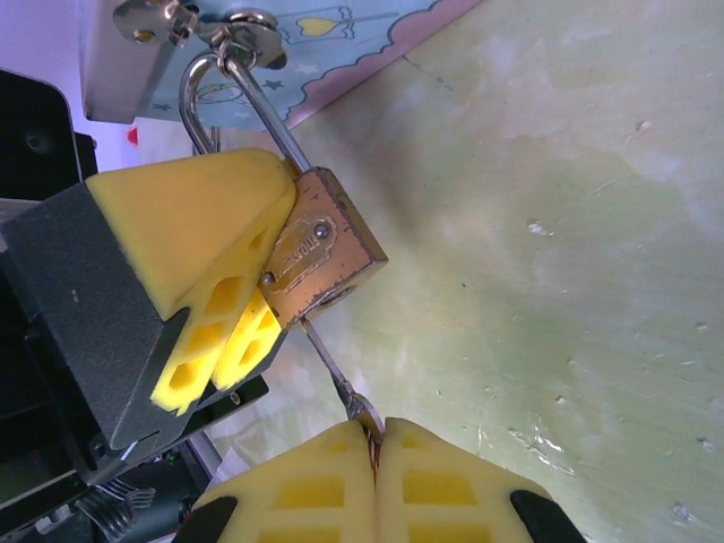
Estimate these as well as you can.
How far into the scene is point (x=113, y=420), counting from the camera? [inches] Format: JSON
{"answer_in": 4}
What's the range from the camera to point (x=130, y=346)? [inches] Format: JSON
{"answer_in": 3}
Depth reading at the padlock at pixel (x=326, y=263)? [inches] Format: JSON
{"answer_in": 4}
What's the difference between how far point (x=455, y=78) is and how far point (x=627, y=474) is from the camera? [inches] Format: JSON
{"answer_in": 1}
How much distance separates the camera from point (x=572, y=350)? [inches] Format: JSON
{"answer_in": 3}
